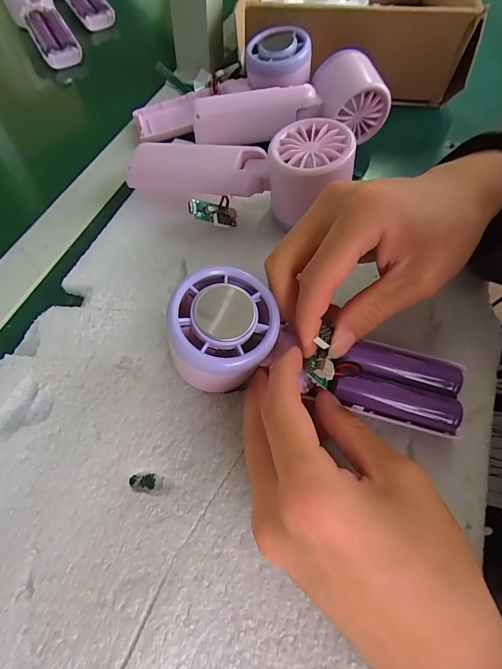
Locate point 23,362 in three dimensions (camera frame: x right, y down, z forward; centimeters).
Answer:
(-14.2, 1.8, 21.1)

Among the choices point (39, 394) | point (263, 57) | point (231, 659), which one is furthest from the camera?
point (263, 57)

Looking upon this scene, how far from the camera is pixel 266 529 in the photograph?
134mm

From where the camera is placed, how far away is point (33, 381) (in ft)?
0.67

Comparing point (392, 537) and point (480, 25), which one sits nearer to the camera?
point (392, 537)

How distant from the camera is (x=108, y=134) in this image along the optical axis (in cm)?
74.1

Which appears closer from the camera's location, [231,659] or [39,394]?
[231,659]

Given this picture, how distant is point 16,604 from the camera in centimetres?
15.2

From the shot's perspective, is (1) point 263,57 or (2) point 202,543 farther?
(1) point 263,57

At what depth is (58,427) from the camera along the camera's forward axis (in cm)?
19.4

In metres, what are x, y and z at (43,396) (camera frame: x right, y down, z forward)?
(-0.123, 0.037, 0.202)

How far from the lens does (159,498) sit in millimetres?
181

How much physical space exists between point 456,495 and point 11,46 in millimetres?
858

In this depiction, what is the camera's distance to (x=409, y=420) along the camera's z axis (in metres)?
0.20

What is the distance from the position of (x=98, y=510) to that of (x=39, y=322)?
12.4cm

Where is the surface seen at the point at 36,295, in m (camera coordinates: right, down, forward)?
(-0.154, -0.028, 0.246)

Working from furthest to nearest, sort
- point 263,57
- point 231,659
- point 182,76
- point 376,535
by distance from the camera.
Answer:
point 182,76 > point 263,57 > point 231,659 > point 376,535

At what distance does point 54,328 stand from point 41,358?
21mm

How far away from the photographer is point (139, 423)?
0.20 metres

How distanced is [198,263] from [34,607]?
0.695 feet

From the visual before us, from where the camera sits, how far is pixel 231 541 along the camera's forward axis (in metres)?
0.17

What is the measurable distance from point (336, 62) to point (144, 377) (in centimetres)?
30.4

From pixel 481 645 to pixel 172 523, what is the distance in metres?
0.13
